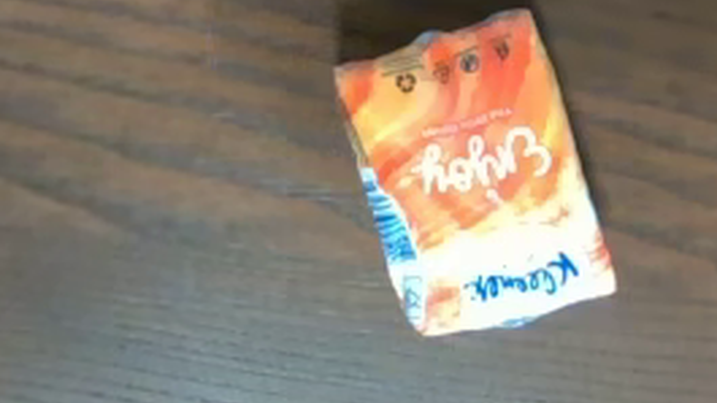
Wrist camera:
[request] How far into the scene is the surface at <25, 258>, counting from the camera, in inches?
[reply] 9.7 inches or so.
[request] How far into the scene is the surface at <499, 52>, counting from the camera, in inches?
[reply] 8.2 inches or so.
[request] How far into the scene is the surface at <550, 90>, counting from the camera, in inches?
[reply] 8.2 inches or so.
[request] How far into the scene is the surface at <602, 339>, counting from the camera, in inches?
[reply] 9.6 inches or so.
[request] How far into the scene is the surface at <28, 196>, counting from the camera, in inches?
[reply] 9.7 inches or so.
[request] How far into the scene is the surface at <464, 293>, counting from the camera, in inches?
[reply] 8.5 inches or so.
